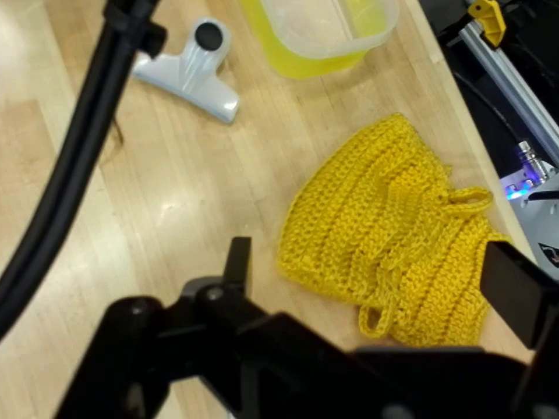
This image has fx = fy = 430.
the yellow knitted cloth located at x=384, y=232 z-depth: 334 mm
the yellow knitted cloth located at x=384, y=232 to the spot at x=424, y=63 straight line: 212 mm
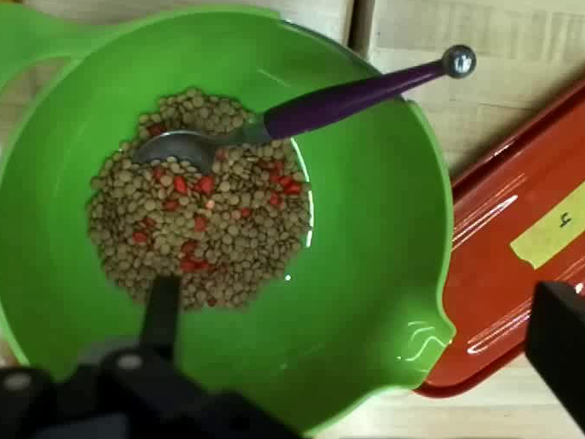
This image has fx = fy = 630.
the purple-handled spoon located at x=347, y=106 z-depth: 246 mm
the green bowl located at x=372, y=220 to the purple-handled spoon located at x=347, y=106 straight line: 84 mm
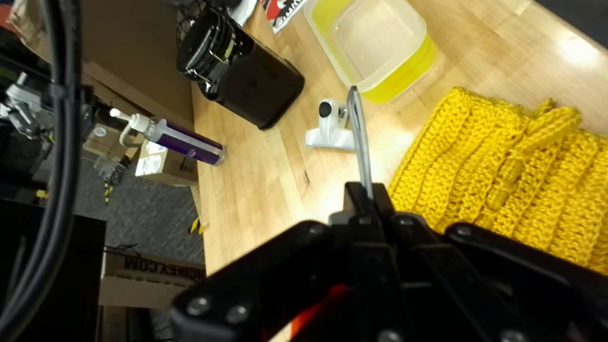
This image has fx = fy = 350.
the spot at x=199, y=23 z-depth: 523 mm
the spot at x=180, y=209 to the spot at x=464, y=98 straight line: 2274 mm
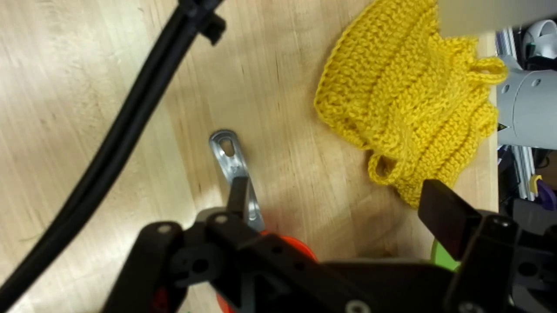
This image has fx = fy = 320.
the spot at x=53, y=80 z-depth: 179 mm
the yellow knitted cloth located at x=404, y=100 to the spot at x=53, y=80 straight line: 235 mm
